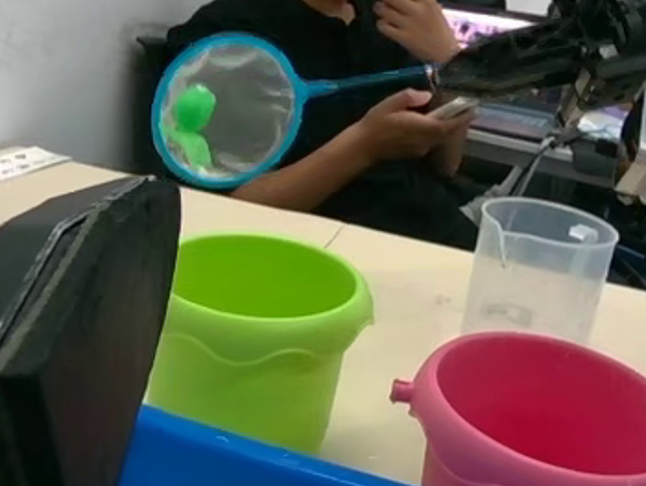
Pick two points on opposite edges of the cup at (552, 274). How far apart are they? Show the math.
True size ≈ 6.5 cm
Edges: (475, 261), (602, 283)
Size in pixels = √((602 - 475)² + (283 - 261)²) = 129 px
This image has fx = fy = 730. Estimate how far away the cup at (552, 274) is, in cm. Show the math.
Depth = focal length · true size / size in pixels = 730 · 6.5 / 129 = 36.8 cm
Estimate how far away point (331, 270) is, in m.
0.346
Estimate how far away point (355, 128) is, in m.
0.903
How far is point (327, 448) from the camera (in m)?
0.353
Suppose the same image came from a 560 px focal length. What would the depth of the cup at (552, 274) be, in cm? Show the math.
Depth = focal length · true size / size in pixels = 560 · 6.5 / 129 = 28.2 cm
